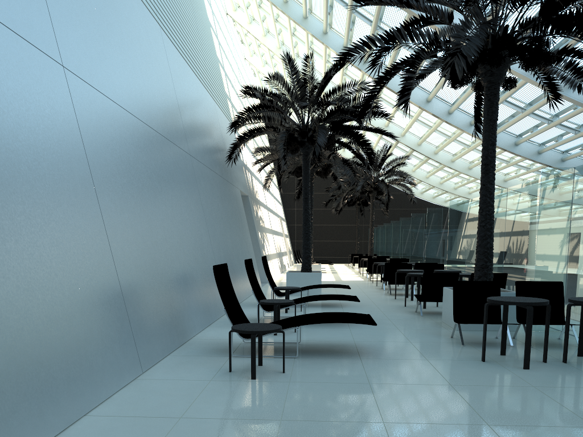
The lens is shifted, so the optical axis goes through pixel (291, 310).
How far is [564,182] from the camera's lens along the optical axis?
789 cm

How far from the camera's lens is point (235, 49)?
26.2 meters

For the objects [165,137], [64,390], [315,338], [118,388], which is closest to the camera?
[64,390]

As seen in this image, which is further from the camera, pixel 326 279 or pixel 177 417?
pixel 326 279

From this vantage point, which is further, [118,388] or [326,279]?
[326,279]

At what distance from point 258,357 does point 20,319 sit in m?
2.80

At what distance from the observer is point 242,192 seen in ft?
56.0

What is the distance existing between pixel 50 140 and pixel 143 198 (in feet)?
7.15

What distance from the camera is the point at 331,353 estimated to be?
21.3 ft

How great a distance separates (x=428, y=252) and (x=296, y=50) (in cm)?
1449

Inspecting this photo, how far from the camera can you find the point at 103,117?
585 centimetres

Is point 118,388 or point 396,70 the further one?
point 396,70

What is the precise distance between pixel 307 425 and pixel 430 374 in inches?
84.0

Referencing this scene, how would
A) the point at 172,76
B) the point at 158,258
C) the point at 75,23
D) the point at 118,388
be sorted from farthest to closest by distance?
the point at 172,76, the point at 158,258, the point at 75,23, the point at 118,388

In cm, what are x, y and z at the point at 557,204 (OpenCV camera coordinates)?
(426, -170, 794)

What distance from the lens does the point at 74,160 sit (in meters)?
4.88

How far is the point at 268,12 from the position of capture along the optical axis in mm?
22149

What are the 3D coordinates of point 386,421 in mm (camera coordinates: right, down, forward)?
(760, 891, 3979)

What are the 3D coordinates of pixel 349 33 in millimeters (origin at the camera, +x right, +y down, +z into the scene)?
(2110, -10040, 17947)

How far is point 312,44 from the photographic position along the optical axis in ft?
73.1

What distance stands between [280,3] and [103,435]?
20.1 m

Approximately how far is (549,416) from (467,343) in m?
3.11

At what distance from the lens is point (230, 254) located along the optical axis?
480 inches
